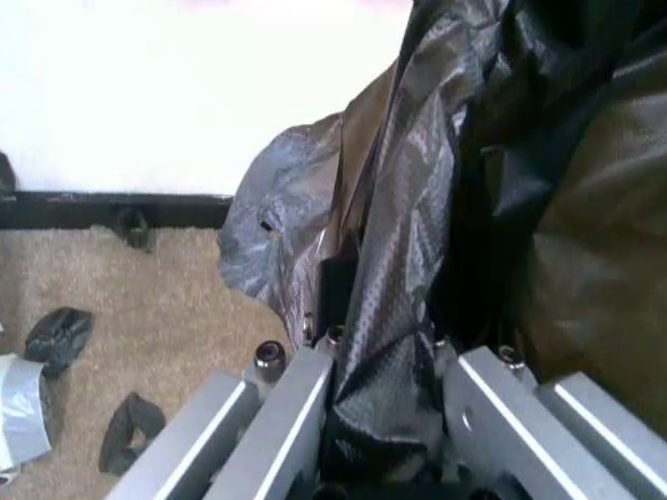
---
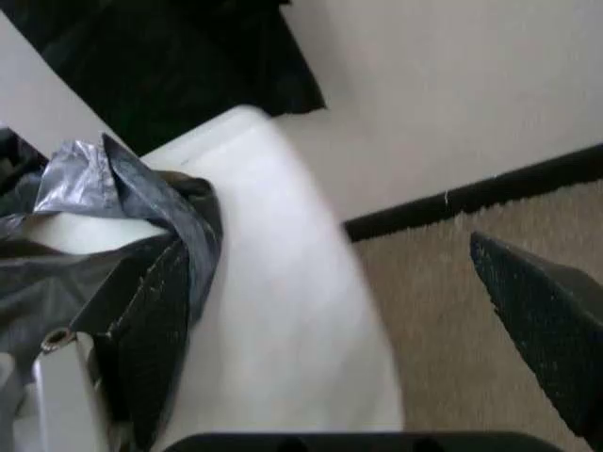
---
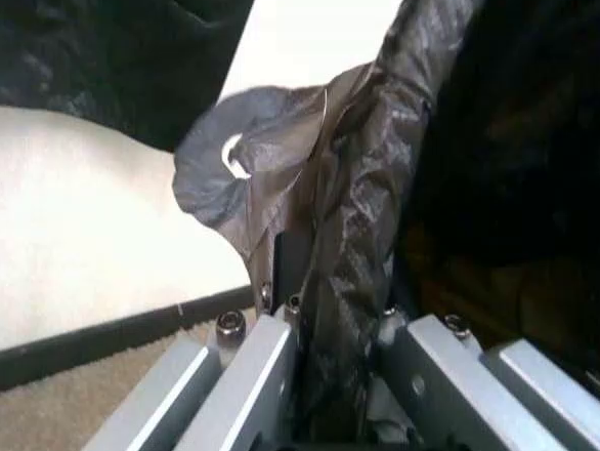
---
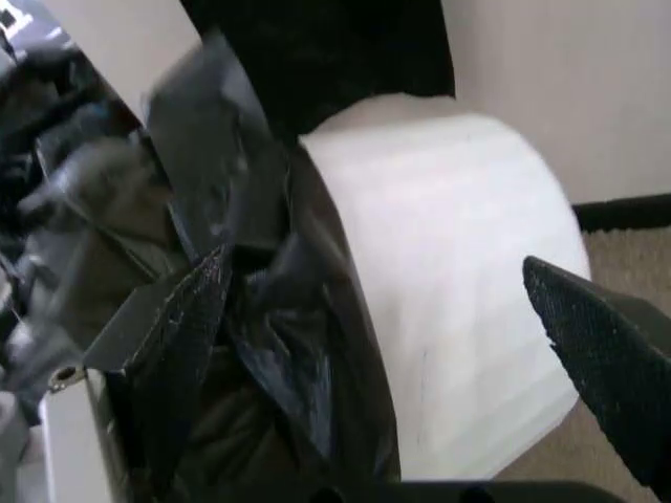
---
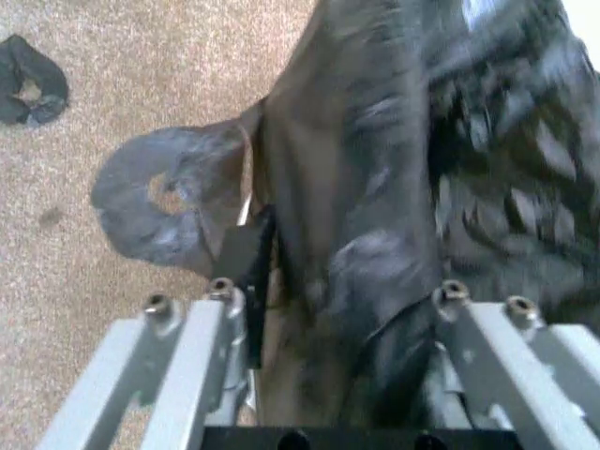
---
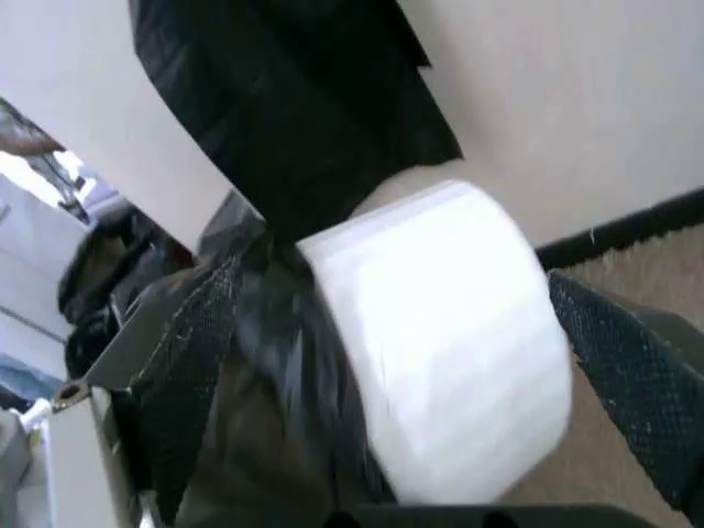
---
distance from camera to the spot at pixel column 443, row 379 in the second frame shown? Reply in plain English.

Somewhere near 0.473m.

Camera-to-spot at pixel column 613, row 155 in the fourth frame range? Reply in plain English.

It's roughly 0.465m from the lens.

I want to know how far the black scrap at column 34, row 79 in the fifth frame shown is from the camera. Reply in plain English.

Maybe 0.289m.

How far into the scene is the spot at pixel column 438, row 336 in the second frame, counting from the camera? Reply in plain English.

0.504m or so.

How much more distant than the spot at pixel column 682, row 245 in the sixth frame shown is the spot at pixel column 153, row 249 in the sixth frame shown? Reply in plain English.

Estimated 0.335m.

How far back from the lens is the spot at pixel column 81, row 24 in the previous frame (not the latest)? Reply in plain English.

Somewhere near 0.311m.

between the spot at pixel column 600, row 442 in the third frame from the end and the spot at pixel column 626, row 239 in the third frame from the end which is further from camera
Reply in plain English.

Probably the spot at pixel column 626, row 239 in the third frame from the end.

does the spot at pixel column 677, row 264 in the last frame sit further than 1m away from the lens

No.

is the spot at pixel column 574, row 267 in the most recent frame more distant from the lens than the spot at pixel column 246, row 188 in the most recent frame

Yes.

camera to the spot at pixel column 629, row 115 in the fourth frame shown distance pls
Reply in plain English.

Depth: 0.421m.

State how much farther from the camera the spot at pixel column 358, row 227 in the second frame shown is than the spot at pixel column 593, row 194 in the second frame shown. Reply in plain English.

Around 0.207m deeper.

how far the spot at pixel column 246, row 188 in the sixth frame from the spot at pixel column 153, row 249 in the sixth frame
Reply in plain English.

Somewhere around 0.457m.

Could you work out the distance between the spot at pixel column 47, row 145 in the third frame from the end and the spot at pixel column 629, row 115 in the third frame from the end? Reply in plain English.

That's roughly 0.956m.

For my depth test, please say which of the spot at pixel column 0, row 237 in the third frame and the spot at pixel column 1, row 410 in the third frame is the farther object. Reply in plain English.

That's the spot at pixel column 1, row 410 in the third frame.

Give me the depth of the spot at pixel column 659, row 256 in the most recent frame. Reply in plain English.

The depth is 0.545m.

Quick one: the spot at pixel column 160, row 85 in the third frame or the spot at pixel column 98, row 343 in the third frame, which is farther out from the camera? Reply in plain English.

That would be the spot at pixel column 98, row 343 in the third frame.

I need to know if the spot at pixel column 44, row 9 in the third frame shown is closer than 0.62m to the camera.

Yes.

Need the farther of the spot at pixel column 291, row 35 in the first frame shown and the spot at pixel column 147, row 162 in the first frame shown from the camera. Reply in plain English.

the spot at pixel column 147, row 162 in the first frame shown

